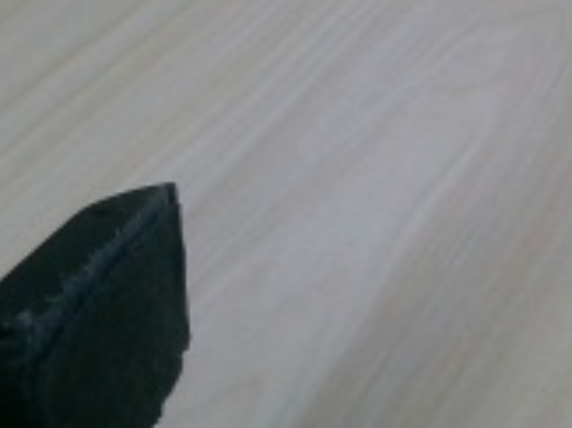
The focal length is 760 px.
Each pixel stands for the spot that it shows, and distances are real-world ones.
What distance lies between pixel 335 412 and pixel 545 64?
0.150 metres

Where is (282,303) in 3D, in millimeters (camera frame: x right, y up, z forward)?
(0, -28, 243)

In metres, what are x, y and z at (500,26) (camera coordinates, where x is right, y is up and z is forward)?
(0.083, 0.073, 0.286)

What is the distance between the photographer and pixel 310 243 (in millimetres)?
252

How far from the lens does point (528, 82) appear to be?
0.895 feet

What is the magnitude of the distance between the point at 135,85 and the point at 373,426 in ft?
0.487

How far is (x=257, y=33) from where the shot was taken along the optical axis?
11.53 inches

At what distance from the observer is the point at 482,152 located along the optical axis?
0.261 meters

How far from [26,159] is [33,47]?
0.161 ft

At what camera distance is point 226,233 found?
0.839ft

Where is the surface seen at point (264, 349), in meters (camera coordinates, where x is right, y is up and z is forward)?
(-0.005, -0.041, 0.237)

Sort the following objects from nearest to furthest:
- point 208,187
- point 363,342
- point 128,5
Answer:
point 363,342 → point 208,187 → point 128,5

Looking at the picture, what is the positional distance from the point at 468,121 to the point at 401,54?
0.125 feet

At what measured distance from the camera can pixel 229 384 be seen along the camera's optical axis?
0.234 m

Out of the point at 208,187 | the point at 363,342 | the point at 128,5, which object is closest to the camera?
the point at 363,342

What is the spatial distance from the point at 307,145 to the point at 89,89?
82 mm

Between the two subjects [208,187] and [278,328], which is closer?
[278,328]

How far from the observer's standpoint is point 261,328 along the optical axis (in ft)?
0.788

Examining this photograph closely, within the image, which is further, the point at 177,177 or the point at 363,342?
the point at 177,177

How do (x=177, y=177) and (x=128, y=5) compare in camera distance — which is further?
(x=128, y=5)

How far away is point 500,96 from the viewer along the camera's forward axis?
271 mm

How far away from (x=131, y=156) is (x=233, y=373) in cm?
8.6

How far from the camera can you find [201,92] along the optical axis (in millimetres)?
282
